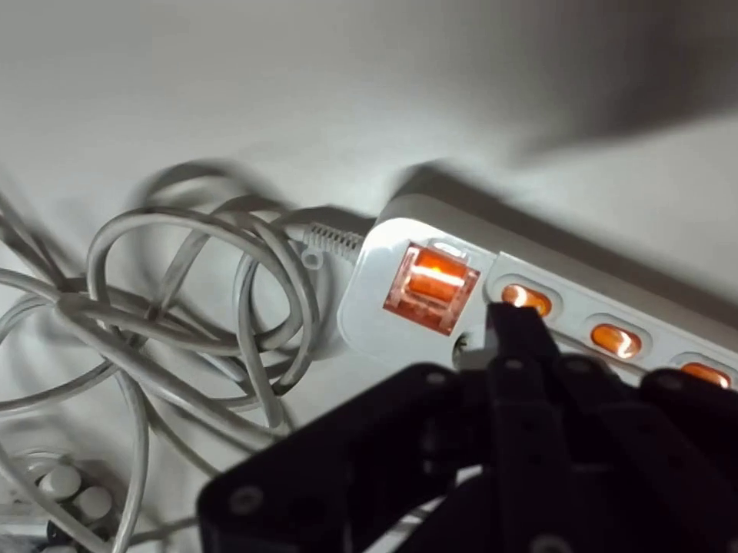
[INFO] distance from camera to the big main switch (centimetres): 24.0
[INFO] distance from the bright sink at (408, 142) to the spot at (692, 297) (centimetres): Bright sink not visible
[INFO] the spot at (430, 68) depth estimate (centimetres): 24.1
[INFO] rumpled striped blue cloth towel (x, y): Rumpled striped blue cloth towel not found
[INFO] the spot at (81, 177) depth estimate (centimetres): 30.4
